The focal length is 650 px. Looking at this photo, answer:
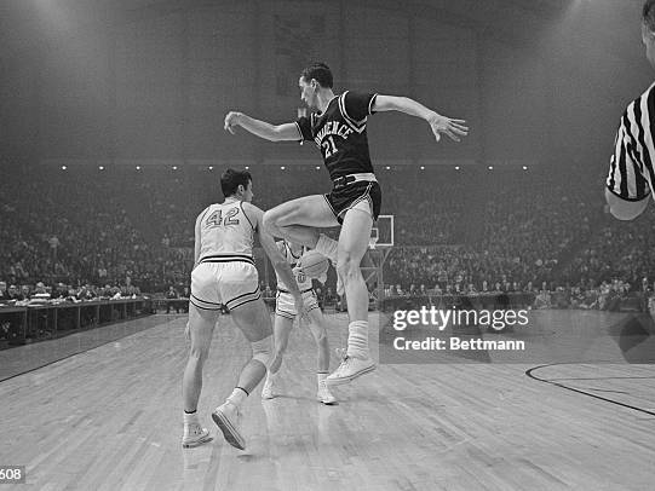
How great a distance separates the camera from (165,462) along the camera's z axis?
333cm

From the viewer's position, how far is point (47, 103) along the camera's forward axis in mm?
26997

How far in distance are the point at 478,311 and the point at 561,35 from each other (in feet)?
55.3

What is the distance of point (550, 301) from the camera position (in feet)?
65.1

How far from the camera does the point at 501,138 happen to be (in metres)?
29.4

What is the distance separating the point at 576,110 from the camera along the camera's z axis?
2897cm

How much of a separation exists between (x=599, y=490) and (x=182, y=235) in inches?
1060

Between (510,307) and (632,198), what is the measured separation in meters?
13.4

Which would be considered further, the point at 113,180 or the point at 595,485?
the point at 113,180

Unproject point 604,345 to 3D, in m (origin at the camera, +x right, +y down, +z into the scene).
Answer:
(4.59, 1.65, 10.86)

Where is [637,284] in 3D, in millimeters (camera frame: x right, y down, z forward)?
(8651, 1099, 18333)

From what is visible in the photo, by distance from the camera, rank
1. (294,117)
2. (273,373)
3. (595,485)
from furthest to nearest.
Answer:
(294,117) > (273,373) > (595,485)

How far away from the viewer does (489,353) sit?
9.67m

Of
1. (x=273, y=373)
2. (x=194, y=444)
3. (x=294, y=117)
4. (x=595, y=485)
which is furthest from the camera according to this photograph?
(x=294, y=117)

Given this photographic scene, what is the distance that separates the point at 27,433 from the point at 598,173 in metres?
28.7

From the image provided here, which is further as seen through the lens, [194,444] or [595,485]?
[194,444]

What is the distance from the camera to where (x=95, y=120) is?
27.5m

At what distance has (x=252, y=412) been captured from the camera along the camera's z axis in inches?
193

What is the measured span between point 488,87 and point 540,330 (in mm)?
17569

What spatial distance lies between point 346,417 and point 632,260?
20299 mm

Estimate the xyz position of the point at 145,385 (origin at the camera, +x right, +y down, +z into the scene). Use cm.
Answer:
(-182, 140, 646)

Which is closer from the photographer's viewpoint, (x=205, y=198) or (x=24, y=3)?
(x=24, y=3)

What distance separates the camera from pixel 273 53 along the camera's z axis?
27937 millimetres
